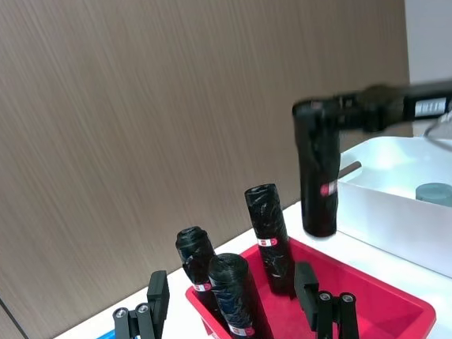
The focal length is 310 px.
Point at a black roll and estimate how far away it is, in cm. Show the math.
Location: (234, 285)
Opposite edges: (219, 306), (258, 293)
Apparent size = √((258 − 219)² + (306 − 293)²) = 41 px
Real size ≈ 4.1 cm
Distance = focal length × real size / apparent size = 310 × 4.1 / 41 = 31.0 cm
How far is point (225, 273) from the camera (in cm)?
29.1
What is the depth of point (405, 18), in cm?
76.4
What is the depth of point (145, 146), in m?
0.54
